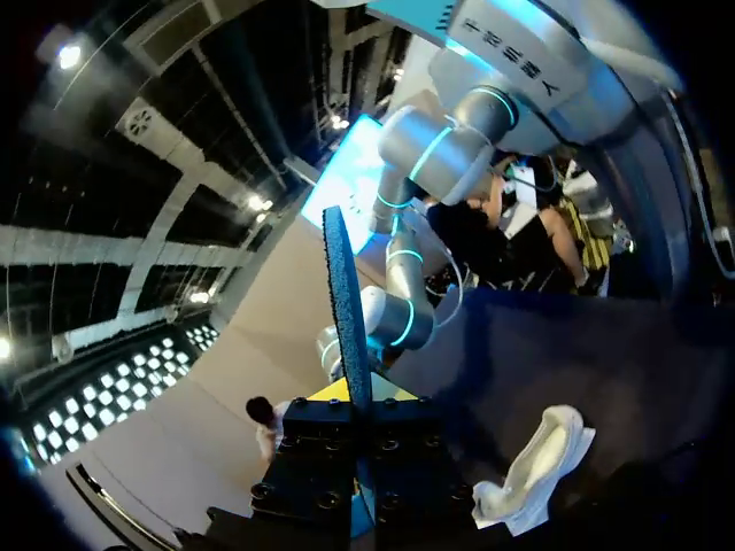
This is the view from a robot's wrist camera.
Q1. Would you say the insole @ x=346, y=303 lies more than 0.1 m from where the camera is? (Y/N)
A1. N

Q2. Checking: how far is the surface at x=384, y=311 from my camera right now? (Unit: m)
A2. 0.4

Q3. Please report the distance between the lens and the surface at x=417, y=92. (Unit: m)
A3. 2.3

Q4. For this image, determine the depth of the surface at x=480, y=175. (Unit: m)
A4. 0.3

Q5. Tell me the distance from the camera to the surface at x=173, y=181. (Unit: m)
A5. 2.9

